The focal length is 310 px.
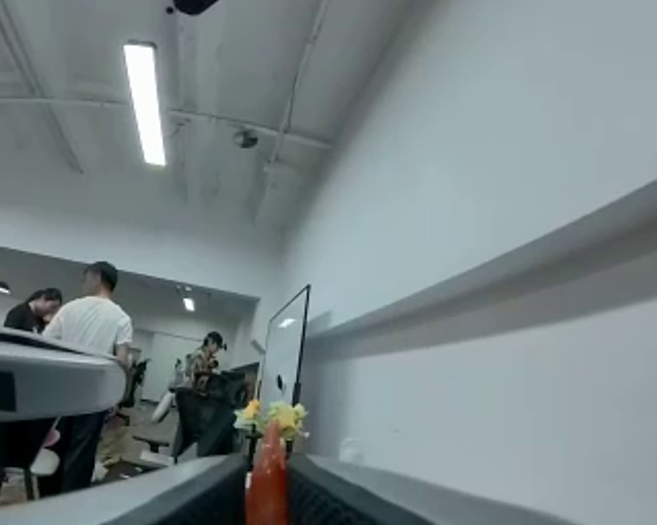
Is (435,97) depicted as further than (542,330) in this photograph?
Yes

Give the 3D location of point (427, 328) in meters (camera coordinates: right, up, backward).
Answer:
(0.389, -0.248, -1.198)

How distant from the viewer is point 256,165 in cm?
313.6

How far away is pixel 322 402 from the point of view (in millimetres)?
1999

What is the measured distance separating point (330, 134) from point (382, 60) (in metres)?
0.783

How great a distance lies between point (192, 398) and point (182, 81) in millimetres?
2469

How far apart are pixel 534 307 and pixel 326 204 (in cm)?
180.6

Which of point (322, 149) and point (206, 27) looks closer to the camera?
point (206, 27)

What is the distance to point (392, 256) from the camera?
51.69 inches

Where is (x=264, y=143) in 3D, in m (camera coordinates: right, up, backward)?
(-0.561, 1.121, -2.807)

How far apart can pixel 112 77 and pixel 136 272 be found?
2.094 meters

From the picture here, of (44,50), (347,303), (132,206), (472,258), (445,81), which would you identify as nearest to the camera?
(472,258)

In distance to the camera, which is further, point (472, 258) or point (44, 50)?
point (44, 50)

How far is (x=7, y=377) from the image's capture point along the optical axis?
79 millimetres

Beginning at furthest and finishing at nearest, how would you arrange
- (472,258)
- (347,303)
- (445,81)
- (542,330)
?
1. (347,303)
2. (445,81)
3. (472,258)
4. (542,330)

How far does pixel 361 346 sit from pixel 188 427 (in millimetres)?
1352

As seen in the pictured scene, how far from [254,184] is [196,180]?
66.6 centimetres

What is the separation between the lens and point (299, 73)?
1872 mm

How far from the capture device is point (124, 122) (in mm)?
2704

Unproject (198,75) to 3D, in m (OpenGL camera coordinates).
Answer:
(-0.942, 1.501, -2.154)

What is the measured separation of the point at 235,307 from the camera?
490.2 cm

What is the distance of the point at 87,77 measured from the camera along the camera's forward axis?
2.200 meters

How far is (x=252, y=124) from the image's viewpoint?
2357 millimetres
